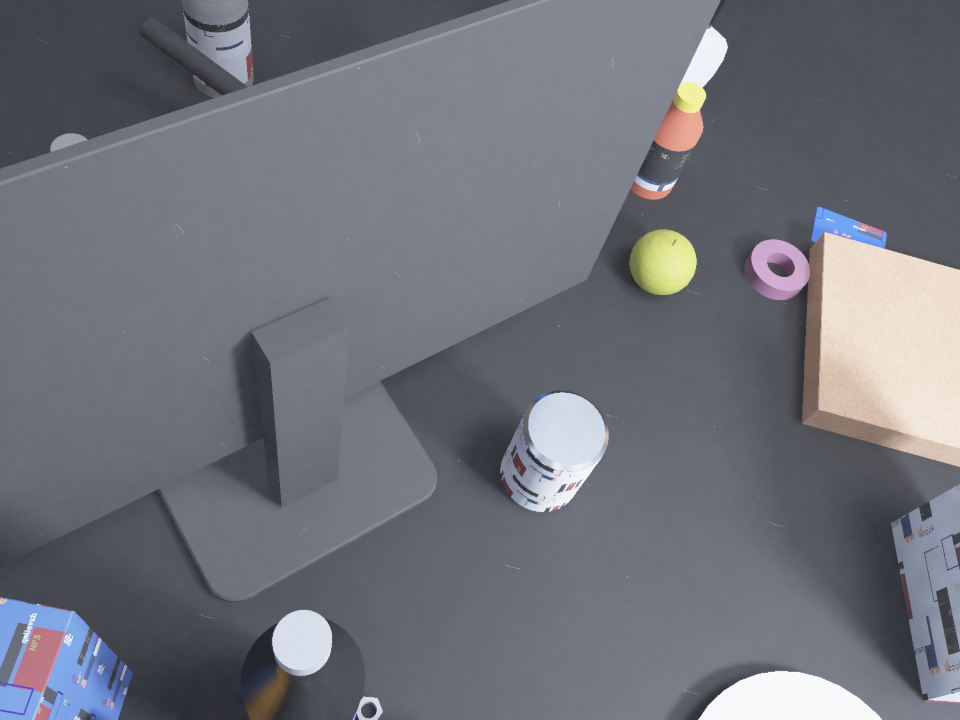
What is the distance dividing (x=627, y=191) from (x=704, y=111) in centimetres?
46.0

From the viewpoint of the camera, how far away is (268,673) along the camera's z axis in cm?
53.0

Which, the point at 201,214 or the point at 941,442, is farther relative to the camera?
the point at 941,442

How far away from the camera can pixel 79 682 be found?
0.588 metres

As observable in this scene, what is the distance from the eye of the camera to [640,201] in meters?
1.042

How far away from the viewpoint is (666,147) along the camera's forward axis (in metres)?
0.973

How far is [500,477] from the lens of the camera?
0.857m

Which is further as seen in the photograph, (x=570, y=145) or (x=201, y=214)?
(x=570, y=145)

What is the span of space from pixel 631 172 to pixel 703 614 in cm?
40.0

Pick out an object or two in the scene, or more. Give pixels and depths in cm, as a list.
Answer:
- bottle [303,671]: 46.9 cm
- can [553,450]: 75.7 cm

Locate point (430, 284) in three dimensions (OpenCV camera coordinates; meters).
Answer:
(-0.036, -0.054, 0.666)

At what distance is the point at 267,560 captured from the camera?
77.7cm

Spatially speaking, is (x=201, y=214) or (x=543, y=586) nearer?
(x=201, y=214)

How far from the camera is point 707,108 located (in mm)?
1130

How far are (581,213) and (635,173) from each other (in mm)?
51

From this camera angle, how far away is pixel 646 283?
0.951 meters

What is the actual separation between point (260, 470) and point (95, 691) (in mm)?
234

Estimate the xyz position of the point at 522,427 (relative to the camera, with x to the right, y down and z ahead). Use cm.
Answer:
(3.5, 5.6, 76.7)
